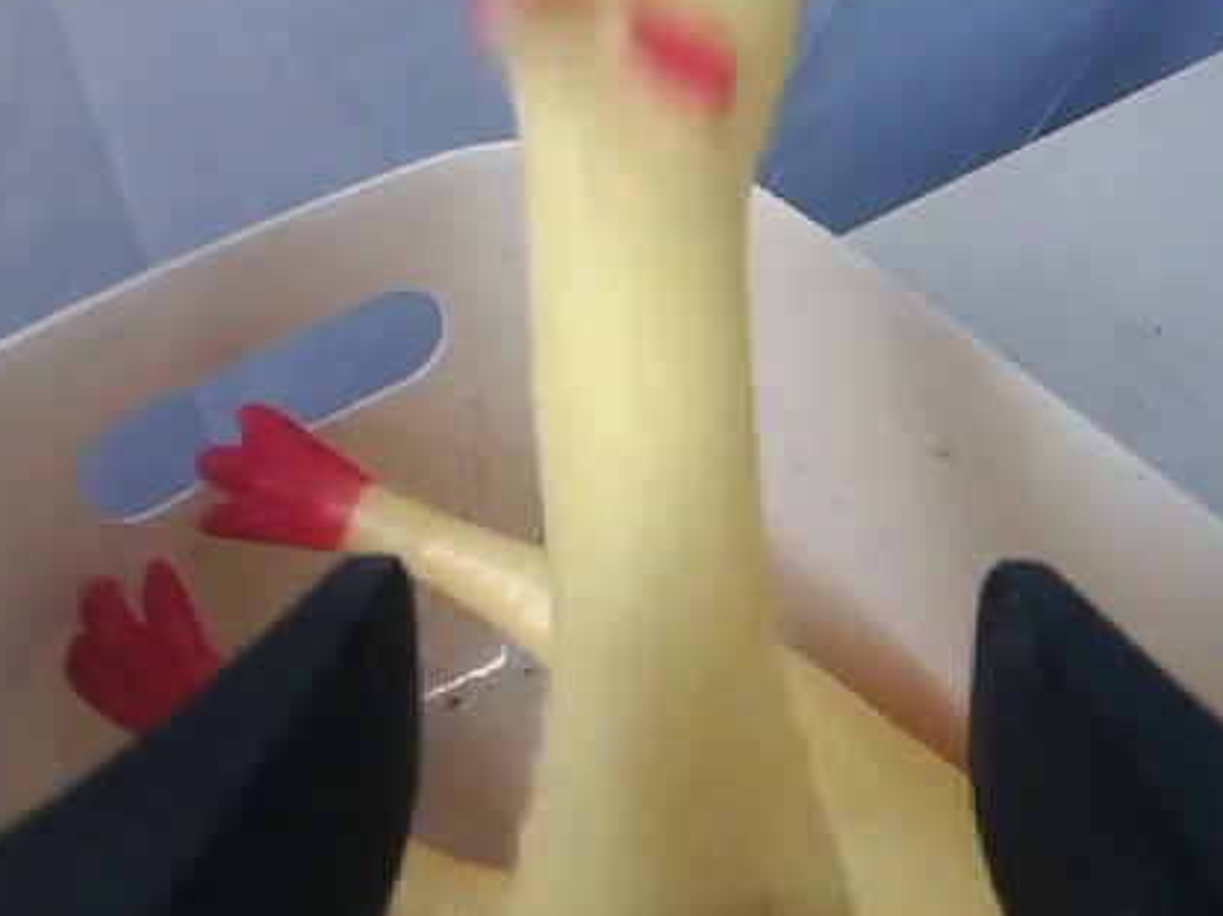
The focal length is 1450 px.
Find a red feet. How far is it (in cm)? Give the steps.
Location: (293, 487)
Edge pixels: (253, 541), (304, 428)
Size in the image = √((304 − 253)² + (541 − 428)²) = 124 px
Physical size ≈ 2.3 cm
Distance = focal length × physical size ÷ size in the image = 1450 × 2.3 ÷ 124 = 26.9 cm
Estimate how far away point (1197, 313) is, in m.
0.47
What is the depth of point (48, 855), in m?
0.07
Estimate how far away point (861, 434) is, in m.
0.28
